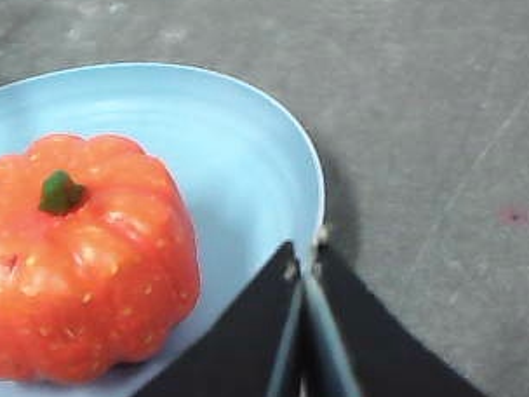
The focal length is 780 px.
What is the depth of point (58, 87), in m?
0.358
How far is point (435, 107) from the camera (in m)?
0.345
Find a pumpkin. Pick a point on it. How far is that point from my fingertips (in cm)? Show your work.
Where the fingertips would meet: pixel (303, 262), depth ≈ 13.4 cm
Pumpkin: pixel (66, 256), depth ≈ 22.2 cm
Ahead = object depth - fingertip depth = 22.2 - 13.4 = 8.8 cm
Right of the fingertips ≈ -6.7 cm
Down from the fingertips ≈ 1.5 cm
Straight-line distance = √(ahead² + right² + down²) = √(8.8² + (-6.7)² + 1.5²) = 11.2 cm
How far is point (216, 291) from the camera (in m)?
0.272
